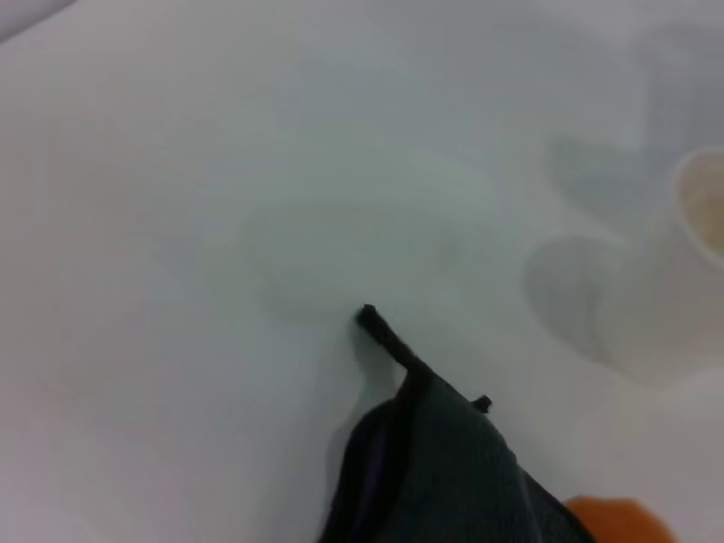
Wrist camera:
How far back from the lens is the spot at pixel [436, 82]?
~15.0 inches
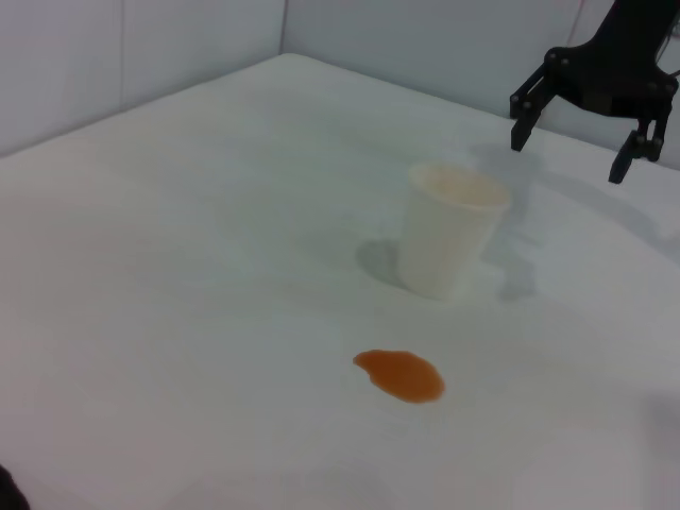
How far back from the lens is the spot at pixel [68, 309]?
~14.6 inches
